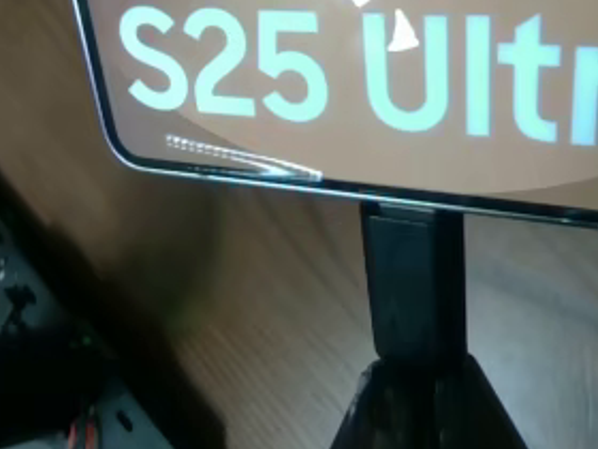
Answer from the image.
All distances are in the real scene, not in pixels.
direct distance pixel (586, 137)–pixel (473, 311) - 28.6 centimetres.
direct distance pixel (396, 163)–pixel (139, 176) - 41.0 centimetres.
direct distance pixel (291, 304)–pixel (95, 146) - 18.7 centimetres.
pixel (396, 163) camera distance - 6.6 centimetres.
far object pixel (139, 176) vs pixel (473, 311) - Pixel (139, 176).
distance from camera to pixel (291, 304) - 39.2 centimetres.
